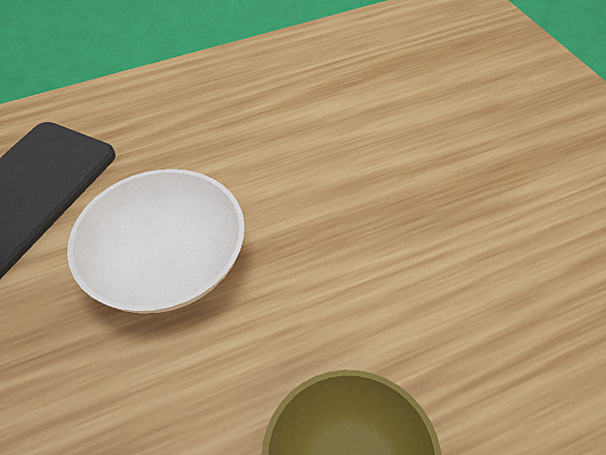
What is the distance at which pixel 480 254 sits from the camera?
1.138 feet

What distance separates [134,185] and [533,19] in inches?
60.55

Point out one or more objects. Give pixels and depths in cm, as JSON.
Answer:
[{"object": "bowl", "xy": [156, 241], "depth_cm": 35.3}]

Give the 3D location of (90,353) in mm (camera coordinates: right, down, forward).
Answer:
(-118, 70, 313)

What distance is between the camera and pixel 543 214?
1.196 ft

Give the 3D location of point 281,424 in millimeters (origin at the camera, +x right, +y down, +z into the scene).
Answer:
(-10, 93, 267)

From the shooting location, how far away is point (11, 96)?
1.424 meters

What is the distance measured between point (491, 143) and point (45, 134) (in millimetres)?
322

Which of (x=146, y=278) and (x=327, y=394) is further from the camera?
(x=146, y=278)

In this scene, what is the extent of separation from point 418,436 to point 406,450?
0.011 meters

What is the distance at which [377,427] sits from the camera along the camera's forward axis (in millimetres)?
279

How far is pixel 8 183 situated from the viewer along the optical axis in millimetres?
380

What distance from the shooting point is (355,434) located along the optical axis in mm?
279

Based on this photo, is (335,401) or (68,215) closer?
(335,401)

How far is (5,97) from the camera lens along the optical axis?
142.2 cm

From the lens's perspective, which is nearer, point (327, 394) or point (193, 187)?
point (327, 394)

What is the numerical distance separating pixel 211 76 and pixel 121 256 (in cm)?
18.3

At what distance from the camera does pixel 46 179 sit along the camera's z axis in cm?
38.1
